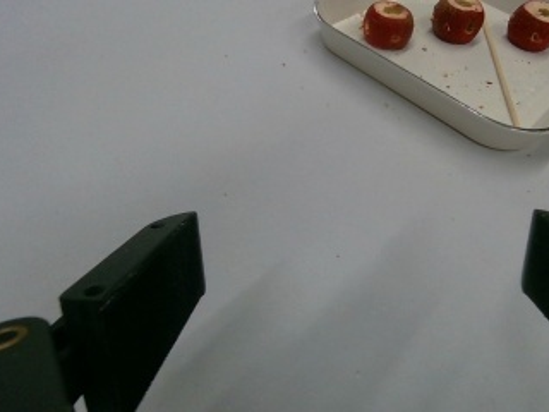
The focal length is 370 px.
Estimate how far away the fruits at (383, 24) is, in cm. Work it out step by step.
Real size ≈ 2.8 cm
Edge pixels: (362, 24), (412, 24)
Apparent size = 412 - 362 = 50 px
Depth = focal length * real size / apparent size = 370 * 2.8 / 50 = 20.7 cm
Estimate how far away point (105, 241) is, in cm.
13.2
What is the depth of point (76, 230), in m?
0.133
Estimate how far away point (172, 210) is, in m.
0.142
